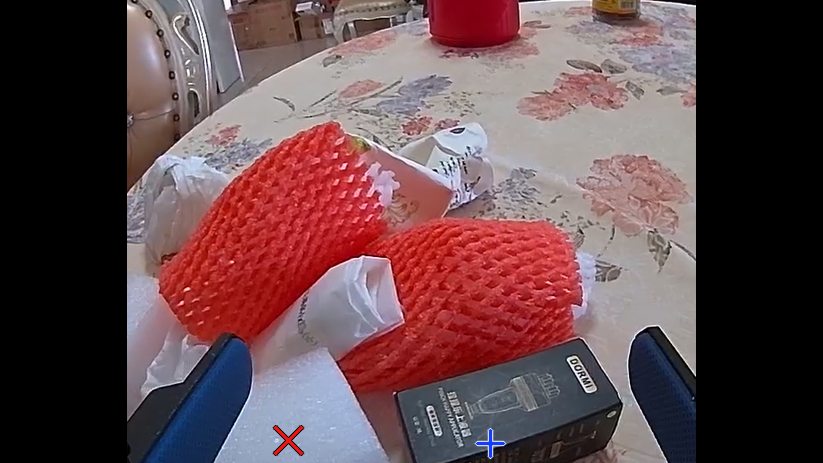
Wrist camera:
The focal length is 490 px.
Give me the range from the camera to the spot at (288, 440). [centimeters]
15.3 cm

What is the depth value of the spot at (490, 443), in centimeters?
16.6 cm

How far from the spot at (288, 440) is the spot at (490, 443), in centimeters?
7.1 cm

